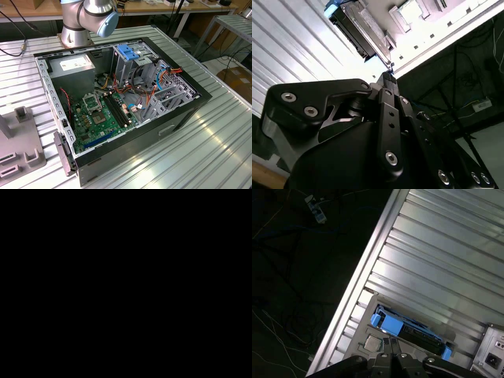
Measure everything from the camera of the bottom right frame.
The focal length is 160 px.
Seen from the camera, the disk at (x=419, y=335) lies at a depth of 21.7 cm.
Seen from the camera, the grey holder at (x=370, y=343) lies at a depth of 35.0 cm.
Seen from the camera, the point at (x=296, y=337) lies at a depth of 120.7 cm.
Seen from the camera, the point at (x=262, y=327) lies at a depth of 121.4 cm.
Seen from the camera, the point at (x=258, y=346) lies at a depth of 121.4 cm.
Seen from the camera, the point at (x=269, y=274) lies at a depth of 121.2 cm.
